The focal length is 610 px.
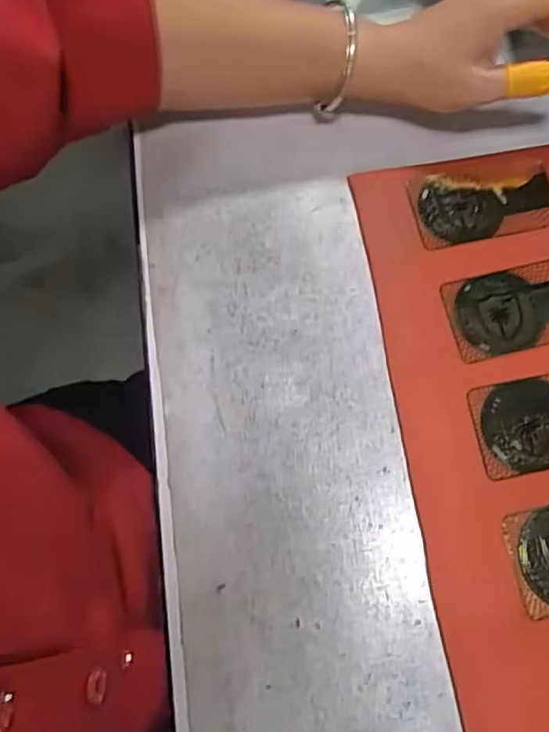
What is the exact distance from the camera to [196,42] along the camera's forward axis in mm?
336

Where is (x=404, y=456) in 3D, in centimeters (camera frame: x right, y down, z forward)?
(6.9, 4.6, 31.2)

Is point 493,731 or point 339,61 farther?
point 339,61

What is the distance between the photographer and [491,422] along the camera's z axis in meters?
0.30

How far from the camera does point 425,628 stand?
288mm

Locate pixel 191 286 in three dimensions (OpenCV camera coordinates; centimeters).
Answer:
(-4.3, -4.5, 35.4)

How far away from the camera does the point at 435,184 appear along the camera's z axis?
13.88 inches

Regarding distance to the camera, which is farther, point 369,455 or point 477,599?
point 369,455

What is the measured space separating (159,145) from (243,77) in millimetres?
75

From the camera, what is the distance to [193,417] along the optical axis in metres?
0.33

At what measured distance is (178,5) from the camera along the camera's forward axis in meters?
0.32

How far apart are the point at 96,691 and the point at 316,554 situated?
0.352 ft

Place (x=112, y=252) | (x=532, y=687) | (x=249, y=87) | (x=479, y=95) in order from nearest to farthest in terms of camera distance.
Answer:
(x=532, y=687), (x=479, y=95), (x=249, y=87), (x=112, y=252)

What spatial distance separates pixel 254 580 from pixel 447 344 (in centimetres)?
15.3

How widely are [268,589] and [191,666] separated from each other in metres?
0.05

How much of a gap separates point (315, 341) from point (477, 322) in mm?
89

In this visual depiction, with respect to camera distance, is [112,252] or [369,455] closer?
[369,455]

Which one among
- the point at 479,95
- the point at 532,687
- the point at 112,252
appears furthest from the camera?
the point at 112,252

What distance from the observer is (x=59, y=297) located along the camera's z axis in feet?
4.03

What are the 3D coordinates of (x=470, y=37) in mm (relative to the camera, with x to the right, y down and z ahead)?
(104, -176, 305)

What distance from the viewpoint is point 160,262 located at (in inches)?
14.41

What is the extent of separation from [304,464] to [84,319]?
996 millimetres

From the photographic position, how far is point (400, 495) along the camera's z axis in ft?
1.01
